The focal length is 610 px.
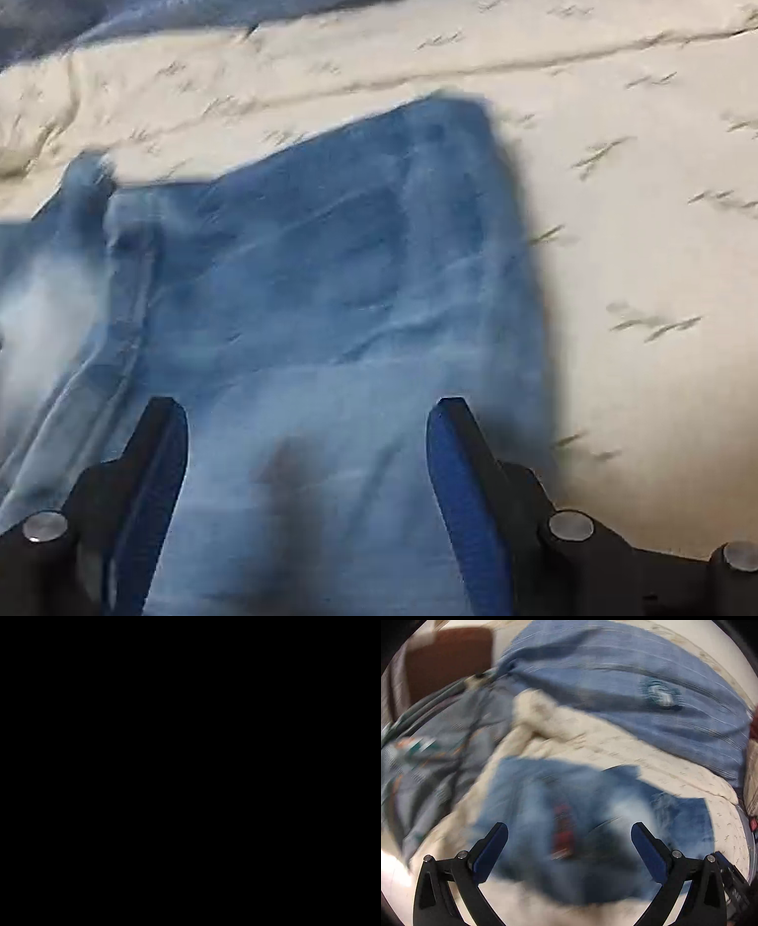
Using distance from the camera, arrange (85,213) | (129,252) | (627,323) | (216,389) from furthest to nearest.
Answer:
(85,213), (129,252), (216,389), (627,323)

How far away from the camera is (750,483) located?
0.424 feet

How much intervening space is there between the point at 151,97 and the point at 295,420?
0.320 m

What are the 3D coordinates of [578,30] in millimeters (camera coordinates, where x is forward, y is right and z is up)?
(273, 105, 137)

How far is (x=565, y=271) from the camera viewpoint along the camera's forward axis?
190 millimetres

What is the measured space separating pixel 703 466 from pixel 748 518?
2.0 centimetres

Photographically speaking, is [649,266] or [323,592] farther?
[649,266]

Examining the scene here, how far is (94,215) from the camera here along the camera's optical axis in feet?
0.892

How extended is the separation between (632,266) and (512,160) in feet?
0.237

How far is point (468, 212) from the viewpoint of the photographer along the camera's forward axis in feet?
0.595

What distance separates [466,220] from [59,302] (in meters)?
0.180

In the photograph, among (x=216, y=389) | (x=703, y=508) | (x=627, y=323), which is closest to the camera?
(x=703, y=508)

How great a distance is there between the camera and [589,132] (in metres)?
0.228

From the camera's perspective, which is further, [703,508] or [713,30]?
[713,30]

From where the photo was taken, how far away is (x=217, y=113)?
35.0 centimetres

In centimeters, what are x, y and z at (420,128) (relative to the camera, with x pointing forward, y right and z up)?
(20.3, 1.5, 6.2)

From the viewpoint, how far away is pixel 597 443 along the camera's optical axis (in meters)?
0.152

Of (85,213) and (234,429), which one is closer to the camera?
(234,429)

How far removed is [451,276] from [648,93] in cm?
13.6

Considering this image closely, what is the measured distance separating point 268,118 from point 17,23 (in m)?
0.276

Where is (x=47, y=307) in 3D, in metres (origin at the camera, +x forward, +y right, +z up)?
(0.242, -0.147, -0.002)

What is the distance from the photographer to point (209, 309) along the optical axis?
209 mm

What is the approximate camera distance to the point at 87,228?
0.266 m
